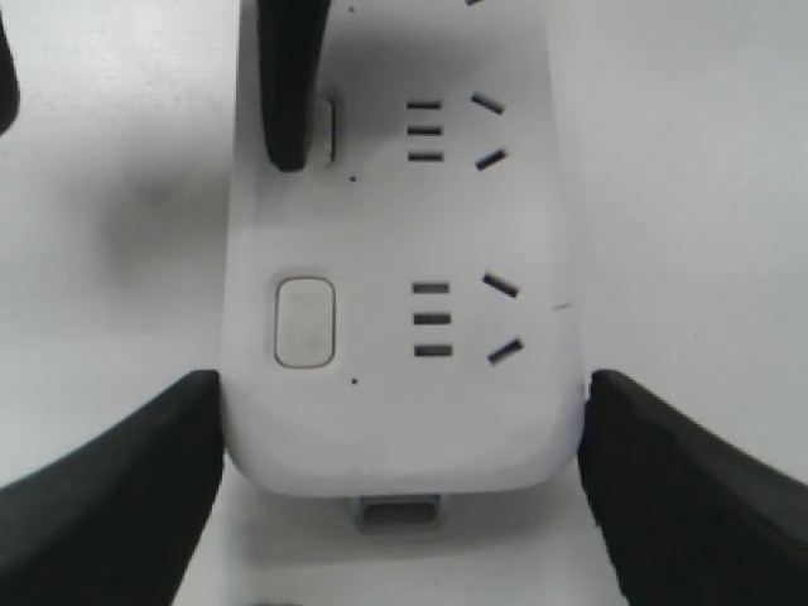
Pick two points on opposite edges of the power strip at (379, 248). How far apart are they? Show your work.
Real size ~ 7.1 cm
Opposite edges: (229, 248), (567, 248)
Apparent size = 567 - 229 = 338 px
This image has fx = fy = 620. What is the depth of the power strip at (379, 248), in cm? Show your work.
Distance from the camera = focal length * real size / apparent size = 620 * 7.1 / 338 = 13.0 cm
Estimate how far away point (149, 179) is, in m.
0.160
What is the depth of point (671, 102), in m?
0.182
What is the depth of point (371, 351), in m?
0.121
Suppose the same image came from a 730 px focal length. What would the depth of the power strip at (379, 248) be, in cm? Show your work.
Distance from the camera = focal length * real size / apparent size = 730 * 7.1 / 338 = 15.3 cm
